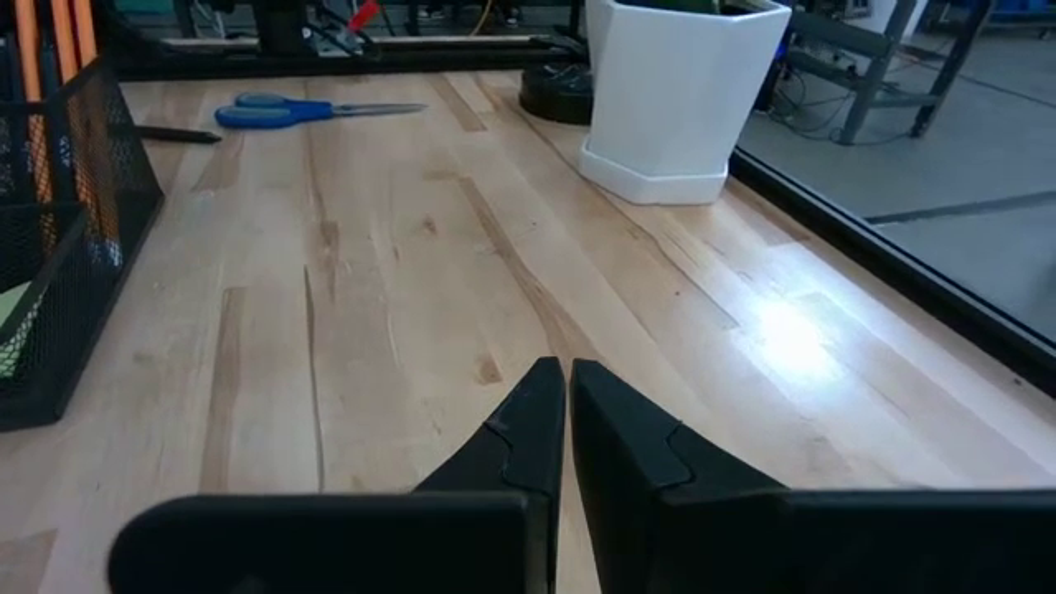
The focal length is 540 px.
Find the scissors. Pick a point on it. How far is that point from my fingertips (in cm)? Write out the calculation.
Where the fingertips would meet: pixel (577, 385), depth ≈ 10.9 cm
Scissors: pixel (261, 109), depth ≈ 49.8 cm
Forward = object depth - fingertip depth = 49.8 - 10.9 = 38.9 cm
Right of the fingertips ≈ -25.7 cm
Down from the fingertips ≈ -19.1 cm
Distance = √(forward² + right² + down²) = √(38.9² + (-25.7)² + (-19.1)²) = 50.4 cm
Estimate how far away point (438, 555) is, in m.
0.036
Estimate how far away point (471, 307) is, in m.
0.302
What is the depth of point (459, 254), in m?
0.345
